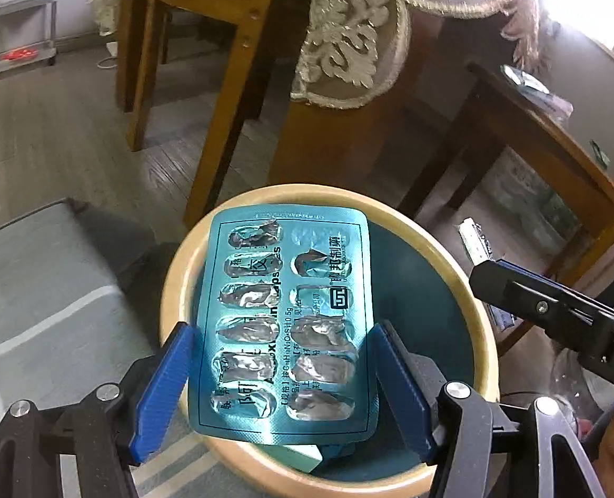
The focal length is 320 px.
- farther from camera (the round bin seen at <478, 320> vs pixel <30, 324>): the round bin seen at <478, 320>
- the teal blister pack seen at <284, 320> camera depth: 11.5 cm
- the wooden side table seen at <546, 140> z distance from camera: 40.5 cm
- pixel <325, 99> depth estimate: 31.5 cm
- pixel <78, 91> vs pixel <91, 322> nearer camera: pixel <91, 322>
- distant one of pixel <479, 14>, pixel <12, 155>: pixel <12, 155>
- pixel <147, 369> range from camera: 8.0 cm
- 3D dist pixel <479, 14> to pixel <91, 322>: 37.2 cm
